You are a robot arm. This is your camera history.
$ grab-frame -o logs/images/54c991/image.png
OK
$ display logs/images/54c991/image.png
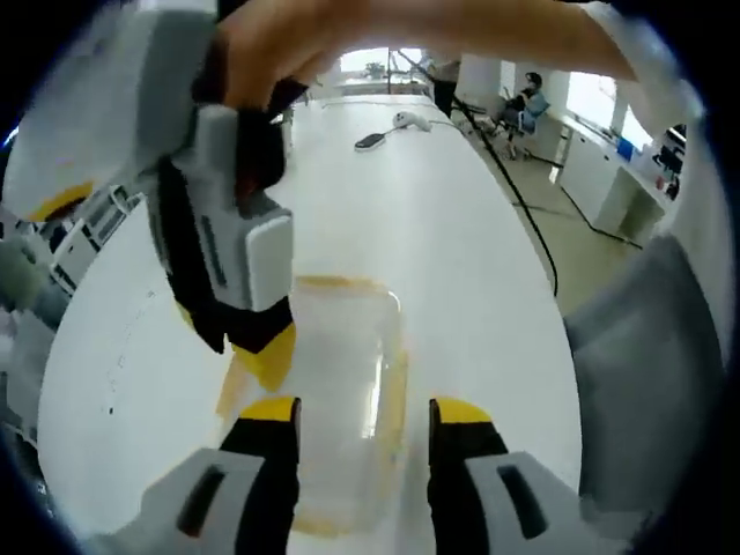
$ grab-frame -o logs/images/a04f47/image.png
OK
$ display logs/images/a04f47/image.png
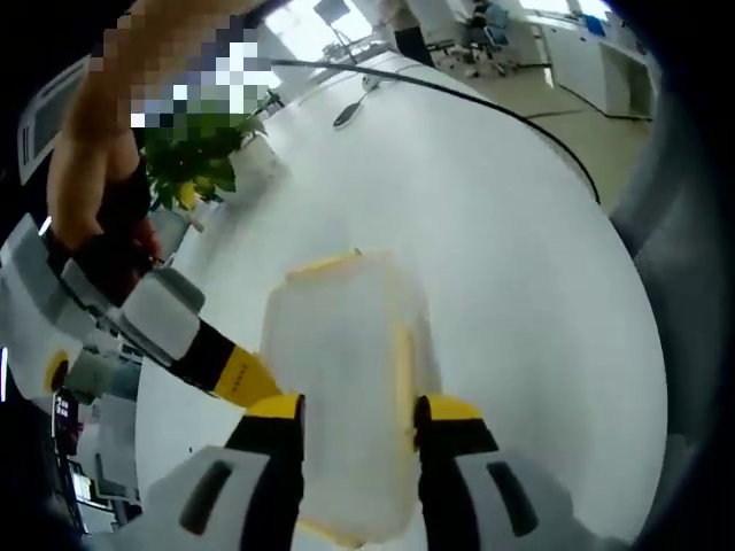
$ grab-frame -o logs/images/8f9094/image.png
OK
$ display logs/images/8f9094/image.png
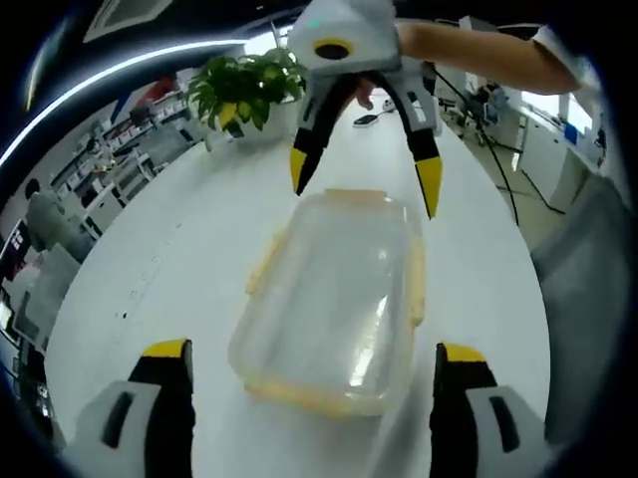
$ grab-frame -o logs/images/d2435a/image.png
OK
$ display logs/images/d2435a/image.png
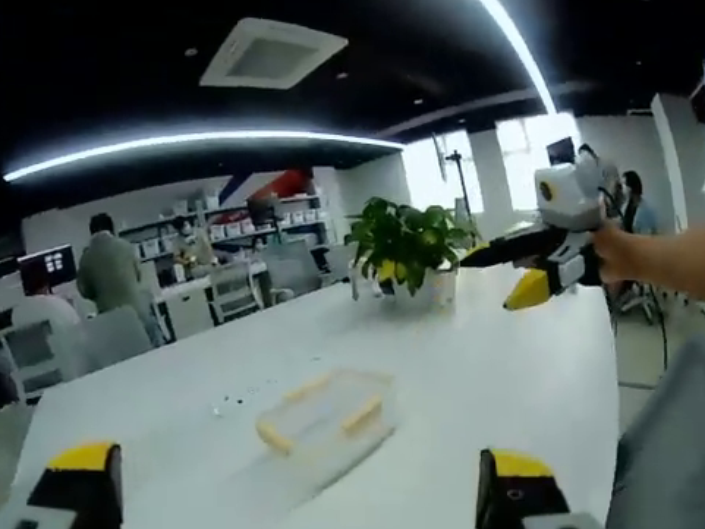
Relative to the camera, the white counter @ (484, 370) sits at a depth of 0.49 m.
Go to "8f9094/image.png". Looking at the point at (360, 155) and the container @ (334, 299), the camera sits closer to the container @ (334, 299).
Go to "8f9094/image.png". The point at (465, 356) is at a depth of 0.07 m.
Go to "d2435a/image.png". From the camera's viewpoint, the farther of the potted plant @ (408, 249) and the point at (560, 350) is the potted plant @ (408, 249).
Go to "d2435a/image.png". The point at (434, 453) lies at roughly 0.32 m from the camera.
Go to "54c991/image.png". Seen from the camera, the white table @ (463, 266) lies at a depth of 0.28 m.
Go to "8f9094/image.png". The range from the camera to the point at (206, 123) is 0.60 m.
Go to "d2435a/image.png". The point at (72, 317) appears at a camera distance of 1.39 m.
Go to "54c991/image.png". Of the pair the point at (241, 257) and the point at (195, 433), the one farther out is the point at (195, 433).
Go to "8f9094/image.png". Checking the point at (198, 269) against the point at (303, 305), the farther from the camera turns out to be the point at (198, 269).
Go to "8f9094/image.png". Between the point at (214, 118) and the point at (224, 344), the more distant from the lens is the point at (214, 118).
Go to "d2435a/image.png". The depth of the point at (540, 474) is 0.07 m.
